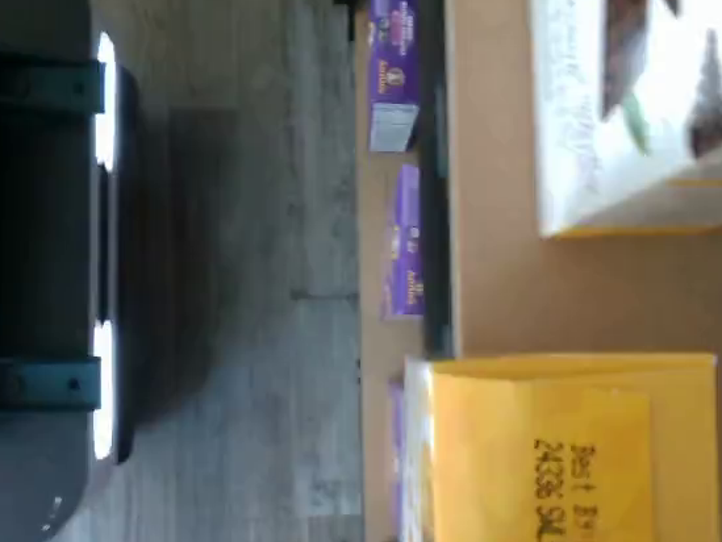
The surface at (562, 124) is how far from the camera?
Its depth is about 9.5 inches.
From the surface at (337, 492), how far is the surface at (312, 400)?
Straight line: 4.7 inches.
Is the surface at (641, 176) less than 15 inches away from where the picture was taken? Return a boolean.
True
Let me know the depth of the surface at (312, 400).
It's roughly 39.6 inches from the lens.
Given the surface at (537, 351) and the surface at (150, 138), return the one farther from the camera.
The surface at (150, 138) is the farther one.
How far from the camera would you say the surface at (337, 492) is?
Looks like 39.2 inches.
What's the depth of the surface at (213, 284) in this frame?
Looks like 40.0 inches.
